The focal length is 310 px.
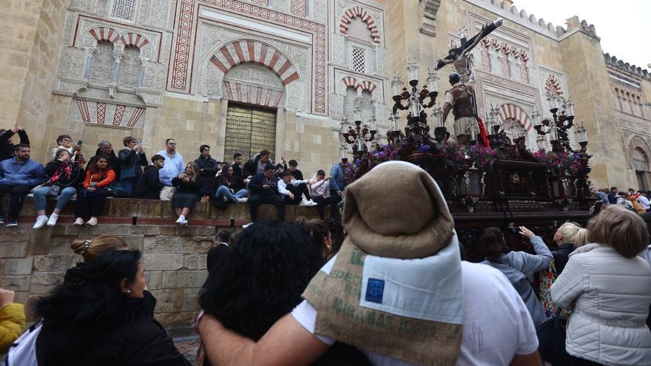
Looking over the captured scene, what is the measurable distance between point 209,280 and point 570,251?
9.65ft

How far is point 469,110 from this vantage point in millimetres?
5258

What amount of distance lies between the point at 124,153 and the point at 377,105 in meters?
7.18

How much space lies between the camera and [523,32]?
12781mm

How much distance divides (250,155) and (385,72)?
538cm

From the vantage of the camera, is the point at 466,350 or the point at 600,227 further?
the point at 600,227

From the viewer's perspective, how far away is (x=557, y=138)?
598 centimetres

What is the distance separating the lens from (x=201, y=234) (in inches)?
185

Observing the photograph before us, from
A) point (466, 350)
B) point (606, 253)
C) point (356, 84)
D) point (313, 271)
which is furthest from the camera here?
point (356, 84)

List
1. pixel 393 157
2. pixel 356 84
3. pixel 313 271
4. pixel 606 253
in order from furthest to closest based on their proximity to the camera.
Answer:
pixel 356 84 > pixel 393 157 > pixel 606 253 > pixel 313 271

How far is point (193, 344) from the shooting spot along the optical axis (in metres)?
3.93

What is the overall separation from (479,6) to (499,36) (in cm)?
147

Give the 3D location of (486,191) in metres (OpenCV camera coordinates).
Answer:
(2.29, 0.13, 4.36)

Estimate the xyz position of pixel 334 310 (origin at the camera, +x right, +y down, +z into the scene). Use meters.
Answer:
(0.02, 0.31, 0.74)

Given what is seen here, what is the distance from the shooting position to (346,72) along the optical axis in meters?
9.54

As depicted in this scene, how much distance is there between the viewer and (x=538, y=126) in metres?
5.75

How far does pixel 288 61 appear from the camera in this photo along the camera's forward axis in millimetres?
8883

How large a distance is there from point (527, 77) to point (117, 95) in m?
14.3

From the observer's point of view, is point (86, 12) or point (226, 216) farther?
point (86, 12)

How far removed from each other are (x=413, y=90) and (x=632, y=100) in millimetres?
17500

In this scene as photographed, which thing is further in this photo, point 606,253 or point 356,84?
point 356,84

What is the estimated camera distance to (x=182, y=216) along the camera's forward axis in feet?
14.6

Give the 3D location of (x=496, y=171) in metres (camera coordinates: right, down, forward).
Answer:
(2.46, -0.16, 4.42)
